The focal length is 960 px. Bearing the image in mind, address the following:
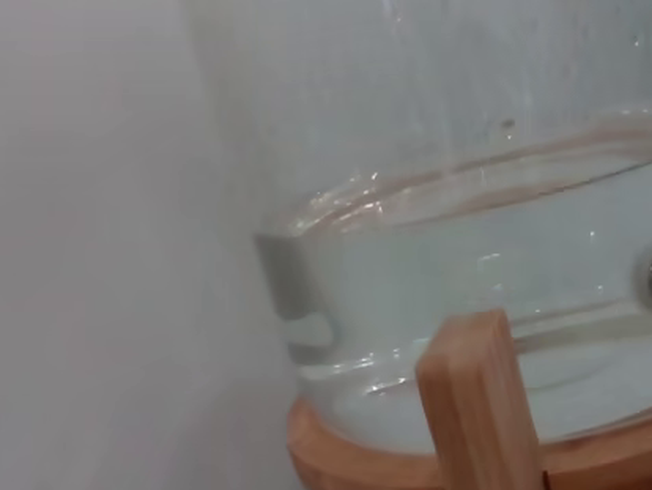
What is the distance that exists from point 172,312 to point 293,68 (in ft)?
0.61

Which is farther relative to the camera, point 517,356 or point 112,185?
point 112,185

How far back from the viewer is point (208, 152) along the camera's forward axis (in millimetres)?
437

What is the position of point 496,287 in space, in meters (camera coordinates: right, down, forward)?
(0.043, 0.011, 0.238)

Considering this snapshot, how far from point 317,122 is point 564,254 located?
0.247 feet

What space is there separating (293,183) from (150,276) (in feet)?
0.53

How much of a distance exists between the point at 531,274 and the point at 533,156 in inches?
1.15

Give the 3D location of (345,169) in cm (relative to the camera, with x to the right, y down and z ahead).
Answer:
(0.5, -2.0, 25.8)

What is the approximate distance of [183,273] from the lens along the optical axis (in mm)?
425

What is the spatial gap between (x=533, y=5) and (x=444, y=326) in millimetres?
78

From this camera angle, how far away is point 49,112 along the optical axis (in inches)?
15.03

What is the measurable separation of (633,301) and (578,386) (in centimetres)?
2.5

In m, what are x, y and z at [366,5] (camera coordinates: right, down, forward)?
(0.010, -0.060, 0.243)

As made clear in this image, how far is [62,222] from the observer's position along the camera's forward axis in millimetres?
384

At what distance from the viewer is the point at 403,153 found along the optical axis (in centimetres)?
24.7

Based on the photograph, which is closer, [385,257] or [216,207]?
[385,257]

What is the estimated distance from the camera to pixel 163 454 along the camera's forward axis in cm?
41.5

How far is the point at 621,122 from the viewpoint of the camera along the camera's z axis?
0.745 ft

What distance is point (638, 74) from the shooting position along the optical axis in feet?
0.74

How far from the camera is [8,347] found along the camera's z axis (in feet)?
1.20
